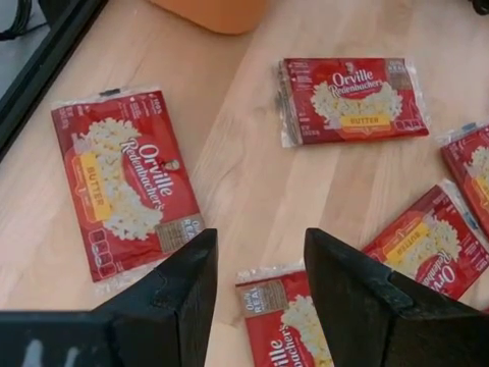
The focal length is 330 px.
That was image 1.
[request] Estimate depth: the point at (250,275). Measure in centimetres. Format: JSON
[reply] {"answer_cm": 31.1}
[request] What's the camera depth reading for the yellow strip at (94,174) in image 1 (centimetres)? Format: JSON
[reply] {"answer_cm": 28.7}
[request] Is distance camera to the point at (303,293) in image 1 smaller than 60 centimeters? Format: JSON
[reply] {"answer": true}
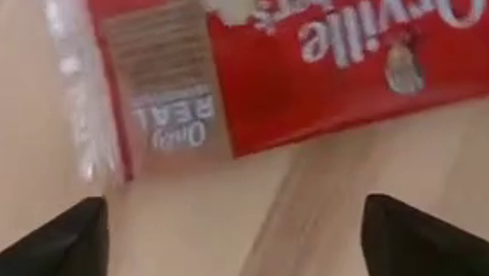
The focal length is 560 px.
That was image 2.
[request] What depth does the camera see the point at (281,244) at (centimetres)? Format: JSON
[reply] {"answer_cm": 17.1}
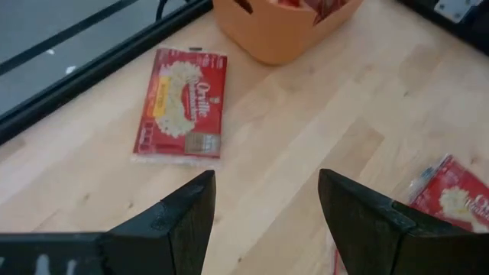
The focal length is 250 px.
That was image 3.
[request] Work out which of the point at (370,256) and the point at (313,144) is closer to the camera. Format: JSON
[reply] {"answer": "point at (370,256)"}
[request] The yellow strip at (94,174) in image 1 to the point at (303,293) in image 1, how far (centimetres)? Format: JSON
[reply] {"answer_cm": 21.6}
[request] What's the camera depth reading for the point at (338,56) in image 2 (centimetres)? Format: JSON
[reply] {"answer_cm": 15.5}
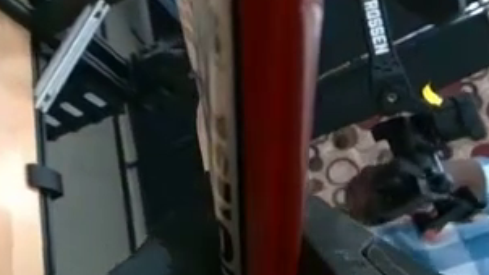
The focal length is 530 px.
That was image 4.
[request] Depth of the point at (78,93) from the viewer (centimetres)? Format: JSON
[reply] {"answer_cm": 75.5}
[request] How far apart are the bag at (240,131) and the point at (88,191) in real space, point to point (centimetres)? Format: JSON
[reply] {"answer_cm": 206.8}
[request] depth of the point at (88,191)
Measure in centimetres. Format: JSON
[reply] {"answer_cm": 202.3}
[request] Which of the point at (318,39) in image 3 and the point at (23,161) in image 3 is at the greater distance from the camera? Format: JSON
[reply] {"answer": "point at (318,39) in image 3"}
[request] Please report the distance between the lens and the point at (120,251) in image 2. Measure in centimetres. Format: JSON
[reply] {"answer_cm": 16.2}
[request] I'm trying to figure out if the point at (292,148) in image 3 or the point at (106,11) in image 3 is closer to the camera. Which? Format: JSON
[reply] {"answer": "point at (292,148) in image 3"}
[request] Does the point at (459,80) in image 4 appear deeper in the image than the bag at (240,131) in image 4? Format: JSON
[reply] {"answer": true}
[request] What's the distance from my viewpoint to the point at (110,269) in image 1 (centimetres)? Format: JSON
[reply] {"answer_cm": 27.5}
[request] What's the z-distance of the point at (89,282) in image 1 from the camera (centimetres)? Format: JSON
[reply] {"answer_cm": 27.6}
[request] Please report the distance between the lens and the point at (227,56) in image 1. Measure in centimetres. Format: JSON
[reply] {"answer_cm": 36.9}
